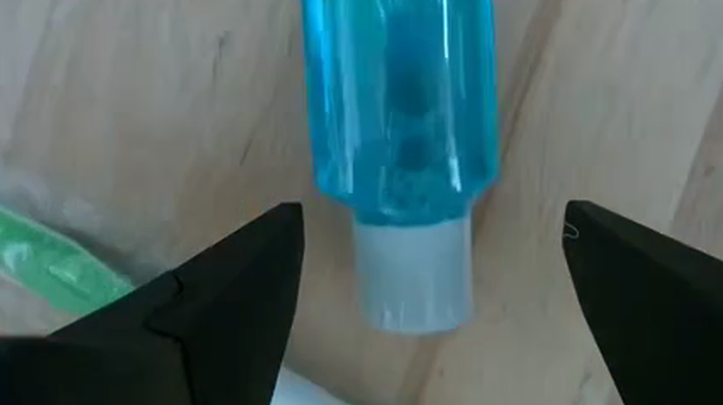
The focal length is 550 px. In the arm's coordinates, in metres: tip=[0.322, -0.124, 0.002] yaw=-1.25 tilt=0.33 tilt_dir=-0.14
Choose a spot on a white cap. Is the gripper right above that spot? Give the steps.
White cap: at (414, 268)
Going straight down, the gripper lands at: (430, 219)
Gap right in the picture ≈ -0.005 m
Gap up in the picture ≈ -0.006 m
Picture right, in the arm's axes = (cos(yaw), sin(yaw)) = (cos(-1.25), sin(-1.25)) = (0.315, -0.949)
Picture up, in the arm's axes = (-sin(yaw), cos(yaw)) = (0.949, 0.315)
Move = gap right × picture right + gap up × picture up = -0.005 × (0.315, -0.949) + (-0.006) × (0.949, 0.315) = (-0.007, 0.003) m
New position = tip + move = (0.322, -0.124) + (-0.007, 0.003) = (0.315, -0.121) m
Length of the move = √((-0.007)² + 0.003²) = 0.008 m
Lined up (within 0.02 m)? 0.008 < 0.02, so yes
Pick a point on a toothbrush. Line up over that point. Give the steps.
Toothbrush: at (41, 256)
Going straight down, the gripper lands at: (430, 219)
Gap right in the picture ≈ -0.076 m
Gap up in the picture ≈ -0.006 m
Picture right, in the arm's axes = (cos(yaw), sin(yaw)) = (cos(-1.25), sin(-1.25)) = (0.315, -0.949)
Picture up, in the arm's axes = (-sin(yaw), cos(yaw)) = (0.949, 0.315)
Move = gap right × picture right + gap up × picture up = -0.076 × (0.315, -0.949) + (-0.006) × (0.949, 0.315) = (-0.030, 0.070) m
New position = tip + move = (0.322, -0.124) + (-0.030, 0.070) = (0.292, -0.054) m
Length of the move = √((-0.030)² + 0.070²) = 0.076 m
Lined up to begin with (within 0.02 m)? 0.076 ≥ 0.02, so no
